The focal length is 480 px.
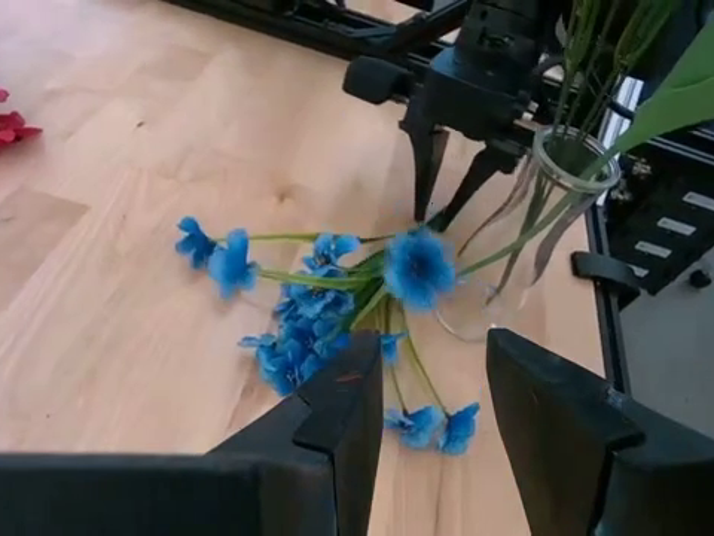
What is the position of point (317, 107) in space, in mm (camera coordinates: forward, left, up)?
(461, 37, 152)

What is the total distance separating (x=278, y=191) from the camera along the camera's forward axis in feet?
1.252

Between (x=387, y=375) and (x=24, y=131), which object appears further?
(x=24, y=131)

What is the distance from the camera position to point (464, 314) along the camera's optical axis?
0.338m

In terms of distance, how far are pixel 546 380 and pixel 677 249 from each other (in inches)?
25.90

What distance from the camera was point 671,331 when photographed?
164.7 centimetres

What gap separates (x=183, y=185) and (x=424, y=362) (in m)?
0.218

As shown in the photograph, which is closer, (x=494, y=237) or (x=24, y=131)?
(x=494, y=237)

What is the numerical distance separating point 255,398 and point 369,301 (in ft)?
0.289

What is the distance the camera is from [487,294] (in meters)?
0.329

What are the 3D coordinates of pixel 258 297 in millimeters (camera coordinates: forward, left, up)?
(317, 64, -19)

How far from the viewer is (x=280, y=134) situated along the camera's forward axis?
0.426 metres

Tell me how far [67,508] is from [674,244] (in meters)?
0.713

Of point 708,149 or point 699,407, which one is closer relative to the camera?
point 708,149

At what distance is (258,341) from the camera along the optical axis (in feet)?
0.959

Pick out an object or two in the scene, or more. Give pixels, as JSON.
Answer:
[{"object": "clear glass vase", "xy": [563, 164]}]

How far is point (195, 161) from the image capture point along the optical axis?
1.259ft

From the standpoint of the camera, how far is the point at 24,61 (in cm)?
41.8
